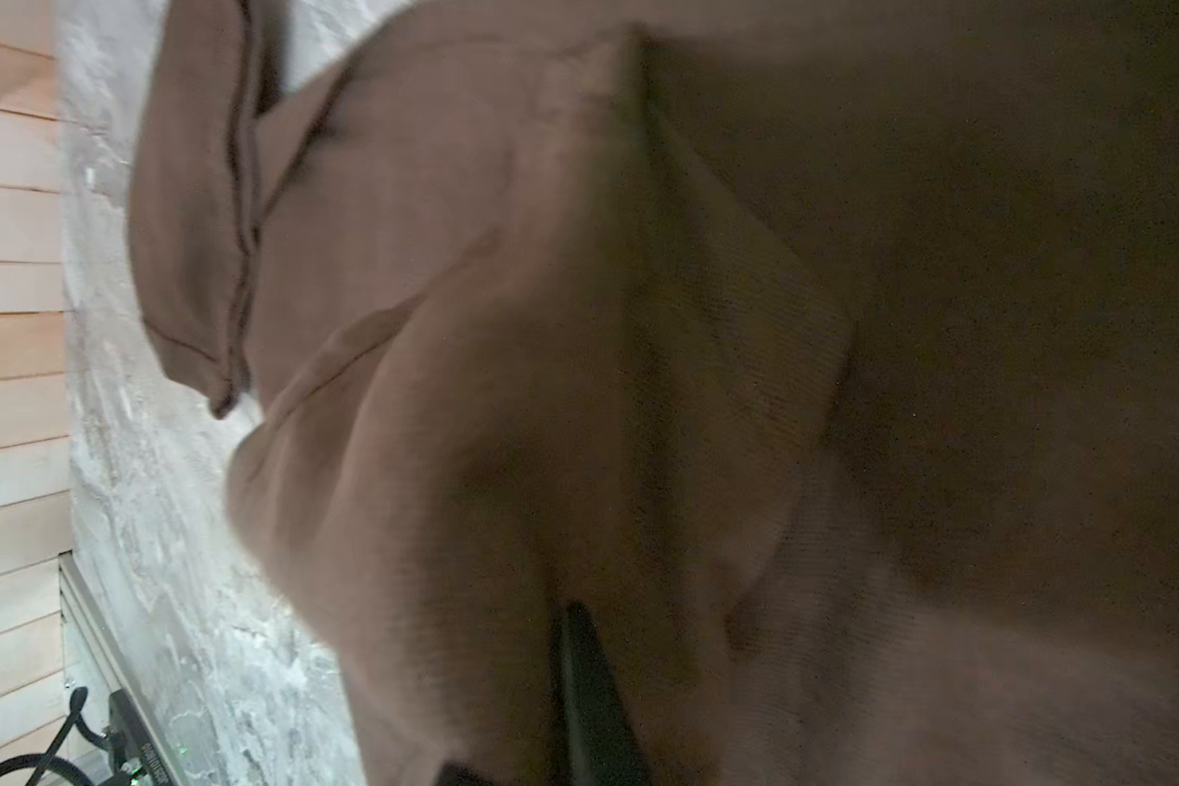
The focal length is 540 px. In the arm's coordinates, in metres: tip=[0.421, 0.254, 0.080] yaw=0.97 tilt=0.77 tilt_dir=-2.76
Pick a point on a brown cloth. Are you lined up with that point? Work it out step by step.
Brown cloth: at (764, 292)
Spot straight below the gripper: (671, 521)
Offset right in the picture ≈ 0.023 m
Offset up in the picture ≈ 0.057 m
Picture right, in the arm's axes = (cos(yaw), sin(yaw)) = (cos(0.97), sin(0.97)) = (0.565, 0.825)
Picture up, in the arm's axes = (-sin(yaw), cos(yaw)) = (-0.825, 0.565)
Move = offset right × picture right + offset up × picture up = 0.023 × (0.565, 0.825) + 0.057 × (-0.825, 0.565) = (-0.034, 0.051) m
New position = tip + move = (0.421, 0.254) + (-0.034, 0.051) = (0.387, 0.305) m
Length of the move = √((-0.034)² + 0.051²) = 0.061 m
Lined up (within 0.02 m)? 0.061 ≥ 0.02, so no
